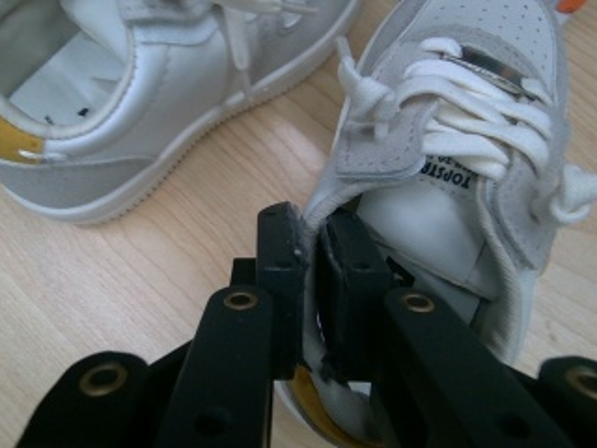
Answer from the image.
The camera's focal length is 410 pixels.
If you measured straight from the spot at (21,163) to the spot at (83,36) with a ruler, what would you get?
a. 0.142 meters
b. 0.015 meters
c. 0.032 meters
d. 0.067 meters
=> d
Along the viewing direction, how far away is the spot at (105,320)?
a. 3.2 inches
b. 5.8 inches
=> b
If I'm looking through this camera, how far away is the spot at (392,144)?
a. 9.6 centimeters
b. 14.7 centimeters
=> a
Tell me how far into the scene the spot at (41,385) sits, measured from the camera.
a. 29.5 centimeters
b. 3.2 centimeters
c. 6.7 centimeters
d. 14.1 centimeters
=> d
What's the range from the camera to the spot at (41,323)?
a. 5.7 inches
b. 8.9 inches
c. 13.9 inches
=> a
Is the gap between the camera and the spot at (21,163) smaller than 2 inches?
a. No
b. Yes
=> a
